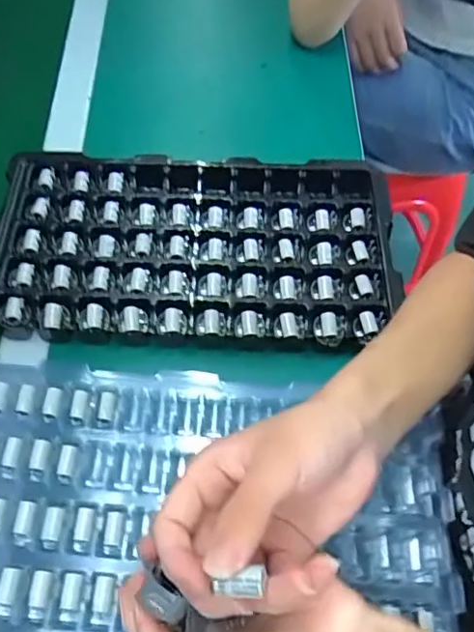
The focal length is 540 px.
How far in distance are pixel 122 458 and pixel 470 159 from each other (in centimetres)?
76.3

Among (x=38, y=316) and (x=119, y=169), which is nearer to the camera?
(x=38, y=316)

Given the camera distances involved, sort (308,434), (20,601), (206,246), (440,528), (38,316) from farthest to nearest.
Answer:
(206,246) > (38,316) > (440,528) > (20,601) > (308,434)

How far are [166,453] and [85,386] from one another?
0.260 feet

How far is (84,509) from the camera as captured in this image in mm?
345

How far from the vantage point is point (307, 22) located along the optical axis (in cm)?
65.5

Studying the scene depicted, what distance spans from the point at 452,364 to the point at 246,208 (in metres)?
0.243

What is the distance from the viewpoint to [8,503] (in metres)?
0.343

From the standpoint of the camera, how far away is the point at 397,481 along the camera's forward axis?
372mm

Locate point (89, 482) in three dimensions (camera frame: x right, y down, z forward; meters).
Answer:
(-0.105, 0.119, 0.367)

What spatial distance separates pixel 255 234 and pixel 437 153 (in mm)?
501

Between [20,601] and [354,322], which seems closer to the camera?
[20,601]

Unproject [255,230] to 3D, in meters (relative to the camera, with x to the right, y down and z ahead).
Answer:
(0.015, -0.076, 0.502)

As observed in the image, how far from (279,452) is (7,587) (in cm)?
20.6

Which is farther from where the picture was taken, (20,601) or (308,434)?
(20,601)

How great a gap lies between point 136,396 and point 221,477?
15.2 cm

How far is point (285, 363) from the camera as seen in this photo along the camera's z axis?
17.69 inches

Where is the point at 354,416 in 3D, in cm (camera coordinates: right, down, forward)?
(6.0, 5.2, 27.6)

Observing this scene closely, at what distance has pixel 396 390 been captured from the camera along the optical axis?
30.7 cm

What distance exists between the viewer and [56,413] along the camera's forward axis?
381mm

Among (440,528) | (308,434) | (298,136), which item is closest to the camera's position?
(308,434)

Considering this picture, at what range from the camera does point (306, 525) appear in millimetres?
270

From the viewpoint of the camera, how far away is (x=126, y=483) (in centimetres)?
37.0
